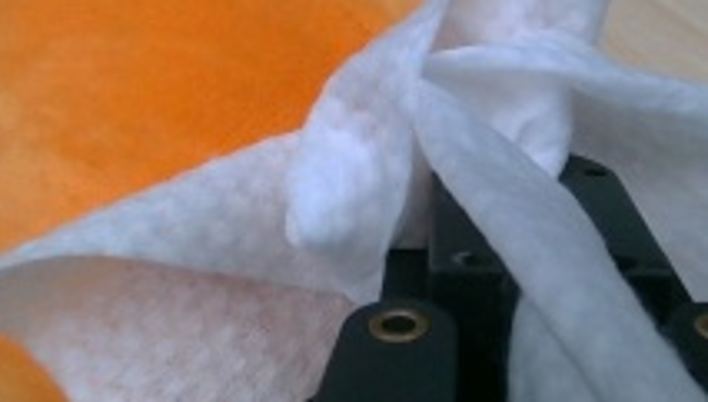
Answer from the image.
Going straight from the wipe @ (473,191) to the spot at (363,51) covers three centimetres.
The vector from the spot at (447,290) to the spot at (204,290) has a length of three centimetres.
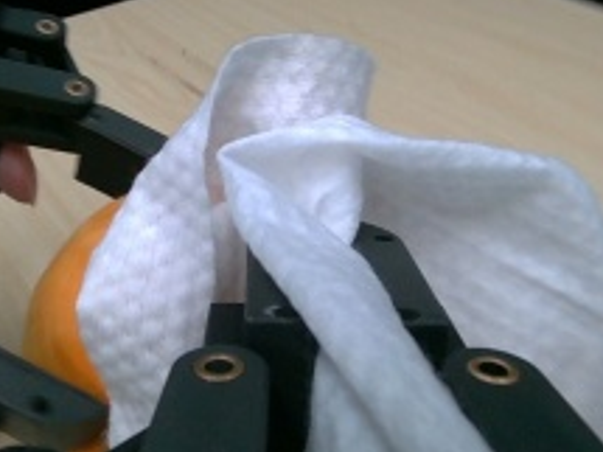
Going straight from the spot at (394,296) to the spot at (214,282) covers three centimetres.
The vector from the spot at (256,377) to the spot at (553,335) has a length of seven centimetres.
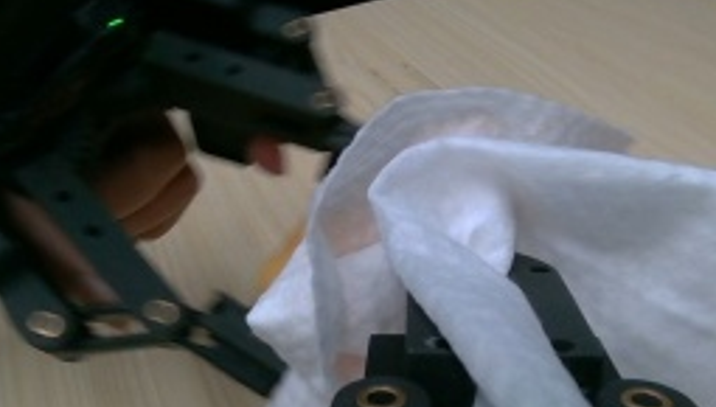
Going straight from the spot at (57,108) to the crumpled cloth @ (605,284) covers thirteen centimetres.
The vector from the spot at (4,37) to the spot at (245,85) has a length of five centimetres.
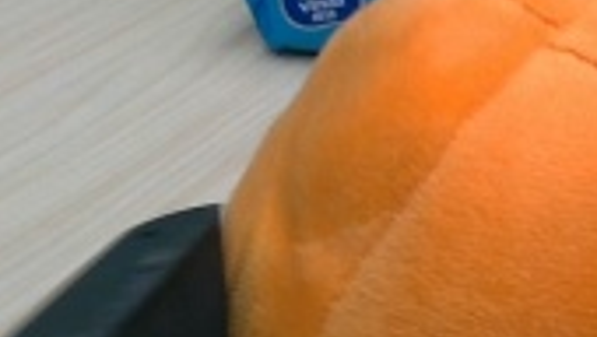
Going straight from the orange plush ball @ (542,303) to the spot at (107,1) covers thirty-seven centimetres.
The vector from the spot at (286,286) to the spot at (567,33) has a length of four centimetres.
